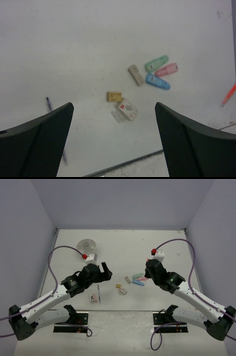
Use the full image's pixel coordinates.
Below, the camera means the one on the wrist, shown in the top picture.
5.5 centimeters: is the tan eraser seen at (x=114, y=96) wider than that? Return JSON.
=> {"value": false}
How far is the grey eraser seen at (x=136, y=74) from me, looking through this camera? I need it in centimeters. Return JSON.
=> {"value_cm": 36}
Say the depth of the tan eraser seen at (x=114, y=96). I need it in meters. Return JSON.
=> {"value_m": 0.33}
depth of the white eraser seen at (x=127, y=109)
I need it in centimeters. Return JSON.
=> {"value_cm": 34}
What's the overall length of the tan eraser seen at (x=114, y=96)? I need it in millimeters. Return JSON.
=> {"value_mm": 36}
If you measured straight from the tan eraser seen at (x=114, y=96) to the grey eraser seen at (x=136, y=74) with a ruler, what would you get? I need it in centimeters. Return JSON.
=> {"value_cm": 8}
